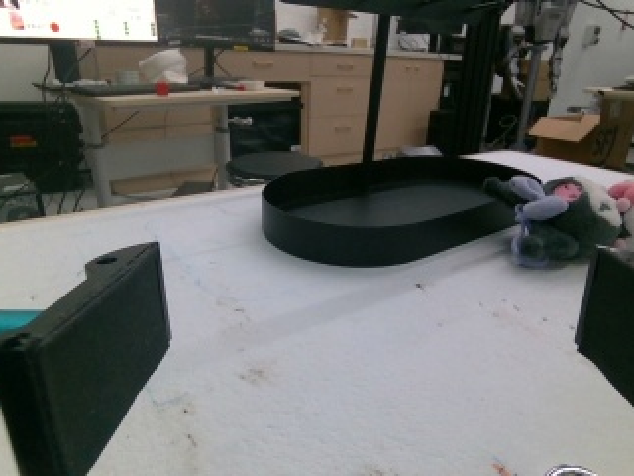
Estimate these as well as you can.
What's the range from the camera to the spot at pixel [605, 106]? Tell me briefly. That's 2.06 m.
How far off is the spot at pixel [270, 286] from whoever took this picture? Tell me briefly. It's about 0.27 m away.
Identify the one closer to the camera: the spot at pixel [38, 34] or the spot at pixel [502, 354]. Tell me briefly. The spot at pixel [502, 354] is closer to the camera.
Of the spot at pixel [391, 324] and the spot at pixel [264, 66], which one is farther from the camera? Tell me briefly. I'd go with the spot at pixel [264, 66].
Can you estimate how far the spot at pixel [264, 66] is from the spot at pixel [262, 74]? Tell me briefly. Approximately 0.05 m.
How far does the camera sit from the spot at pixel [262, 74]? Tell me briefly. Around 2.57 m.
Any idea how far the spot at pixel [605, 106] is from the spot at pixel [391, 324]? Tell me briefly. Estimated: 2.39 m.
